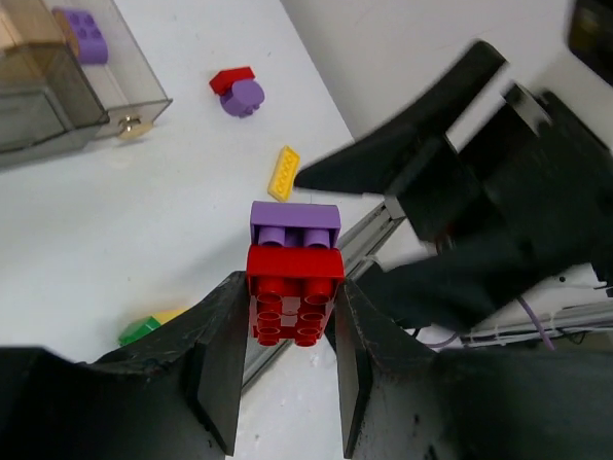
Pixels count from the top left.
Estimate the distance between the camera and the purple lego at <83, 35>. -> Somewhere near 17.2 inches.
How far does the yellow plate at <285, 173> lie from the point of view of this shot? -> The depth is 24.4 inches.
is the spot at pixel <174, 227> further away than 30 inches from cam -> No.
